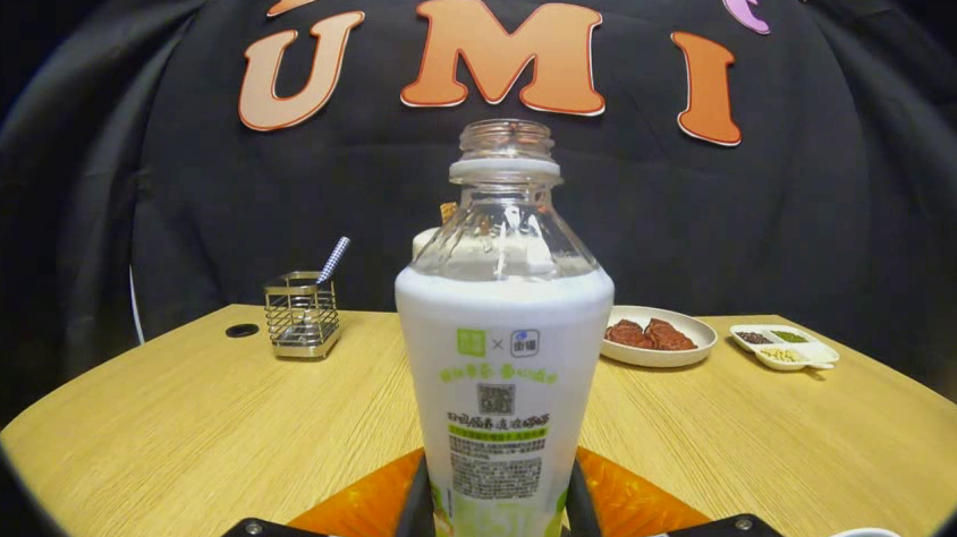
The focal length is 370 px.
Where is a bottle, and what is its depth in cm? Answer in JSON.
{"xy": [504, 288], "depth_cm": 8.0}
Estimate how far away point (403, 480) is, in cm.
11.5
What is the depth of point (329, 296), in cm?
42.3
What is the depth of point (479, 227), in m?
0.092
